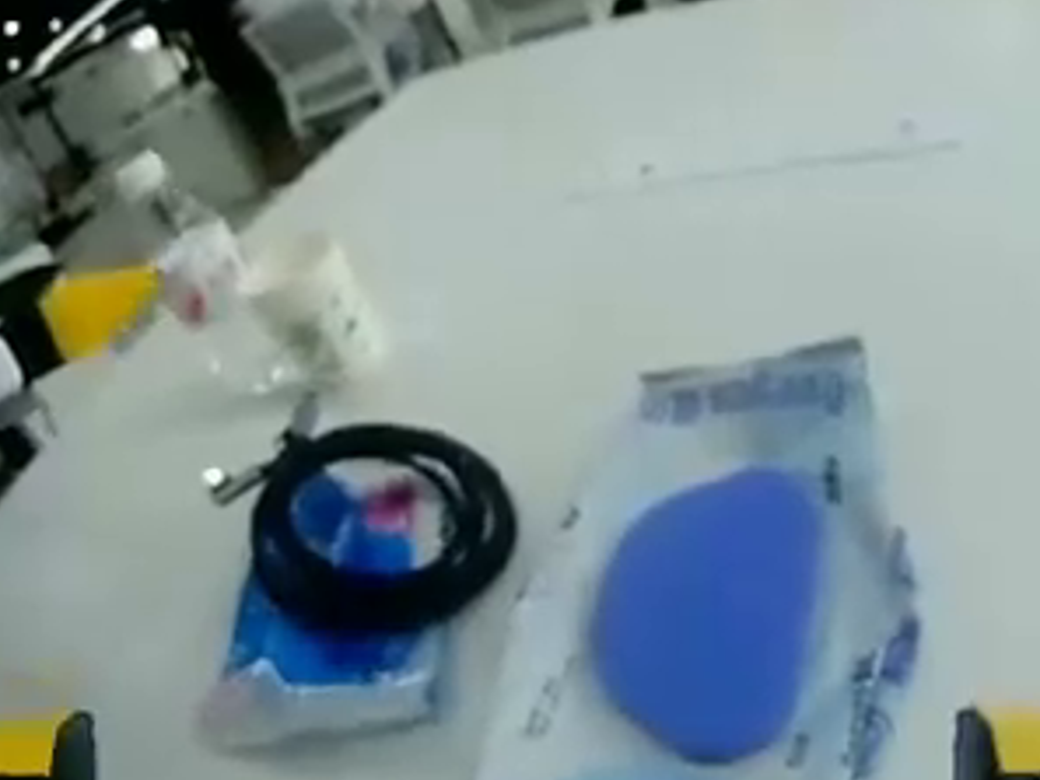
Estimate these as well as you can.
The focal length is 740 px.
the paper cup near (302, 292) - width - 5.9 cm.
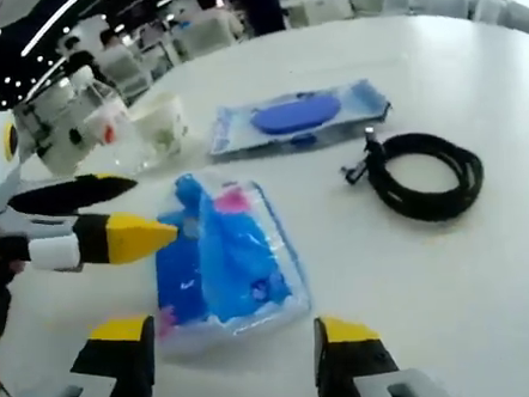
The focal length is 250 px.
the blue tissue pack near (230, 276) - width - 10.4 cm.
